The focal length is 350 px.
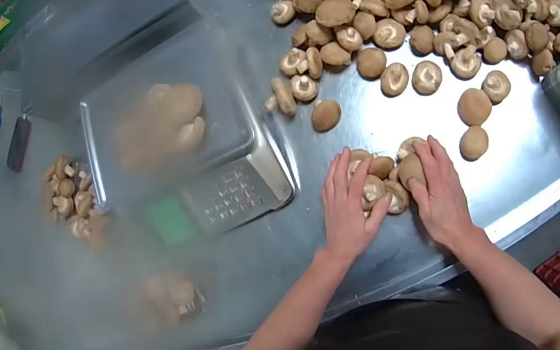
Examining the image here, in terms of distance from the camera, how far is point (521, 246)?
1.119 meters

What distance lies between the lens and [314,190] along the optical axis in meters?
0.592

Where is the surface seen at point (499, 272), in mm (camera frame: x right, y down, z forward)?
(273, 138, 367)

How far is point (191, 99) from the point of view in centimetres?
50.8

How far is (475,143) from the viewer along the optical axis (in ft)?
1.571

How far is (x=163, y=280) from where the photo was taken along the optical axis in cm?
66.7

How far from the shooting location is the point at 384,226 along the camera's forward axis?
0.548 meters

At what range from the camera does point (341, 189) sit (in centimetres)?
51.5

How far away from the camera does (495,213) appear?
49.4 cm

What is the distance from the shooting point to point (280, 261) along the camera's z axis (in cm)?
60.0
